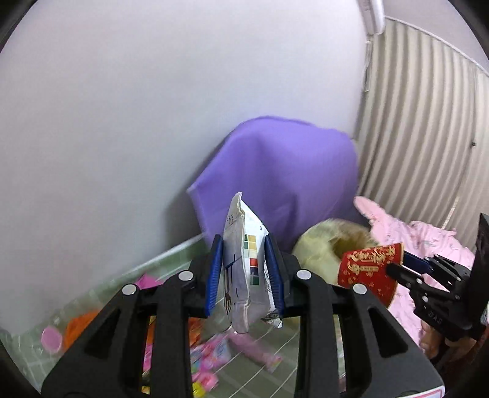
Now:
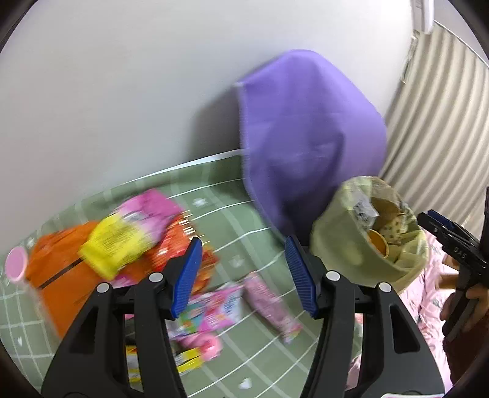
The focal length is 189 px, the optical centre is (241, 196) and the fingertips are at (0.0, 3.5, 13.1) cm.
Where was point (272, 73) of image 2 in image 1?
[219, 167]
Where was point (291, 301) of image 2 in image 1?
[270, 339]
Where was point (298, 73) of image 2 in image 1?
[243, 155]
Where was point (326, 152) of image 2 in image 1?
[283, 213]
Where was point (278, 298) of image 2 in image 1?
[258, 339]
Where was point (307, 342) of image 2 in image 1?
[288, 368]
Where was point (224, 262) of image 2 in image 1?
[210, 320]
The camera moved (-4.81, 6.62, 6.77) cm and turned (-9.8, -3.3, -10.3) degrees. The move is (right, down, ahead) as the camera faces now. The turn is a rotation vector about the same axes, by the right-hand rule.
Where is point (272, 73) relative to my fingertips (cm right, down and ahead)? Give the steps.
Same point in image 1: (219, 167)
Lens distortion: too large to triangulate
Depth ≈ 21.2 cm
Right of the camera ≈ 4.2 cm
Down from the camera ≈ -16.5 cm
Offset = (right, down, depth) - fingertips = (4.2, -16.5, 21.2) - (0.0, 3.5, 13.1) = (4.2, -20.0, 8.1) cm
Between the fingers? no
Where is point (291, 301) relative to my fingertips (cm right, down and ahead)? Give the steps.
Same point in image 1: (270, 339)
Lens distortion: too large to triangulate
Depth ≈ 22.7 cm
Right of the camera ≈ 7.0 cm
Down from the camera ≈ 14.5 cm
Offset = (right, down, depth) - fingertips = (7.0, 14.5, 22.7) - (0.0, 3.5, 13.1) = (7.0, 11.0, 9.6) cm
Between the fingers? no
